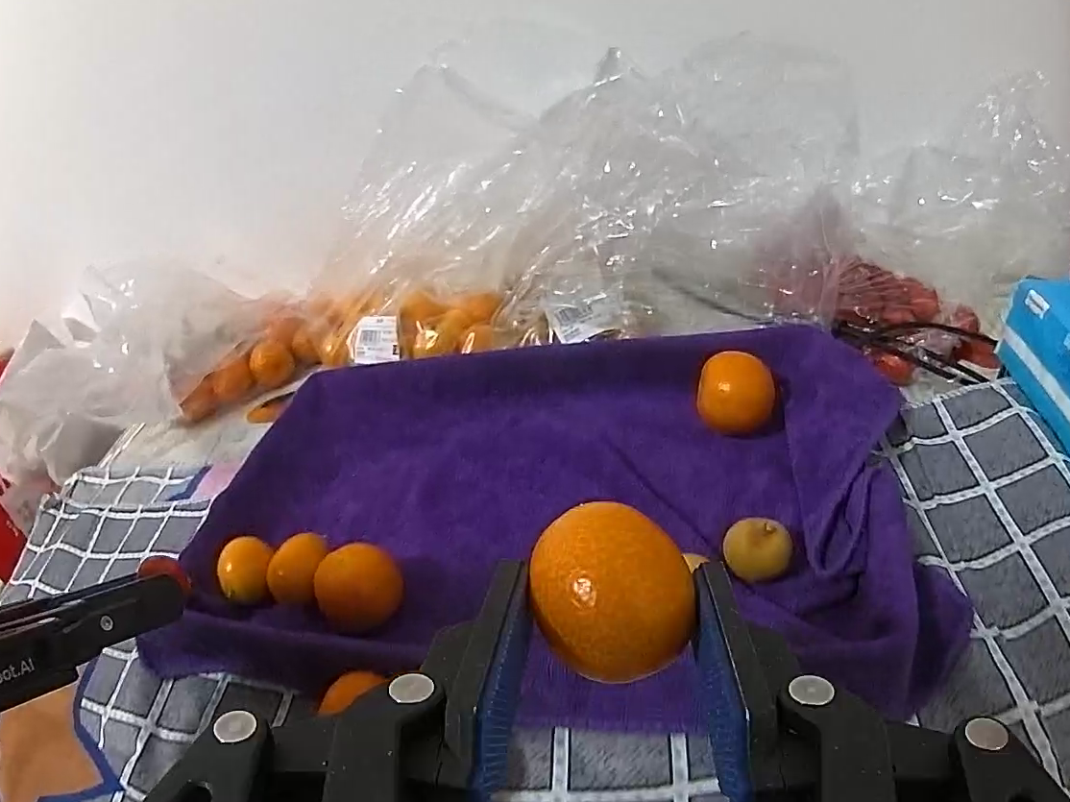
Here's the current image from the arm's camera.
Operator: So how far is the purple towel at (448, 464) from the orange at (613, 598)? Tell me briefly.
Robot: 0.238 meters
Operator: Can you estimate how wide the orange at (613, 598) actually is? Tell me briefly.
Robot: Around 0.030 meters, I'd say.
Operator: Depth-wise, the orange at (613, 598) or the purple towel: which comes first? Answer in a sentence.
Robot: It looks like the orange is nearer.
